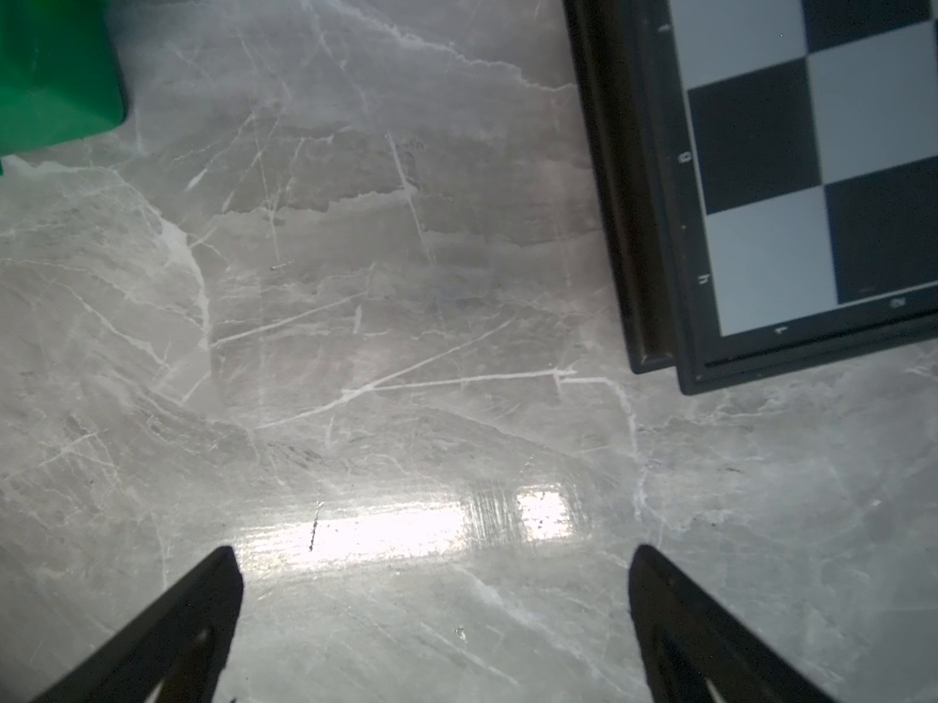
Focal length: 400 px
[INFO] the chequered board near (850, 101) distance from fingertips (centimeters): 17.2
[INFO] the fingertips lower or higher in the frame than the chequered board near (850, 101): lower
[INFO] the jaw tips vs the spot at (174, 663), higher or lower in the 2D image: higher
